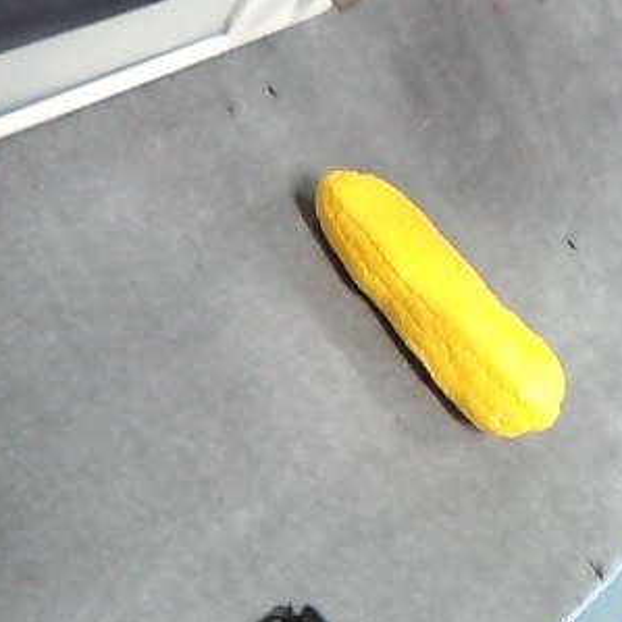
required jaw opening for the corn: 1.7 inches
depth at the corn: 14.8 inches
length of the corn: 5.4 inches
